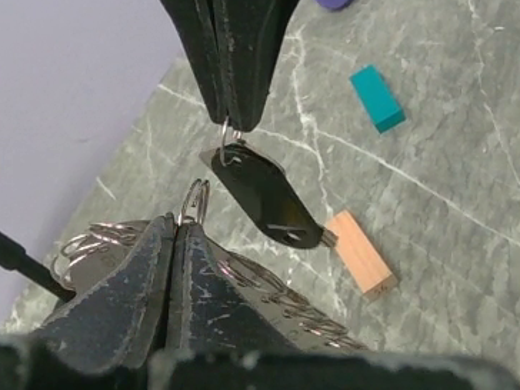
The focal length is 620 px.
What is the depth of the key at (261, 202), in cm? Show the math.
Real size ≈ 1.6 cm
Edges: (247, 215), (289, 181)
Size in pixels = √((289 − 247)² + (215 − 181)²) = 54 px
Depth = focal length × real size / size in pixels = 620 × 1.6 / 54 = 18.4 cm
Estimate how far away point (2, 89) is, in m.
0.68
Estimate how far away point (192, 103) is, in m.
0.74
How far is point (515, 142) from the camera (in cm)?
45.1
